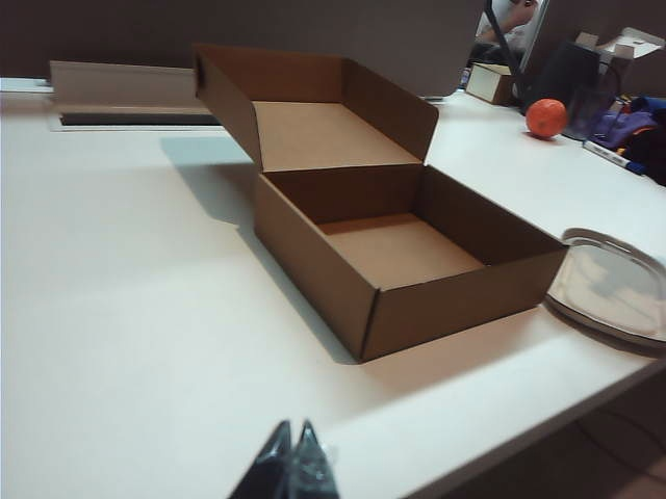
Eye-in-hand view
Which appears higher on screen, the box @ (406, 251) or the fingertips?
the box @ (406, 251)
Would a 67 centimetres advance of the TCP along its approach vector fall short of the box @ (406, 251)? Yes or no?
no
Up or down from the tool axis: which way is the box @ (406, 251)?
down
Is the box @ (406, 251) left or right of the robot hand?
right
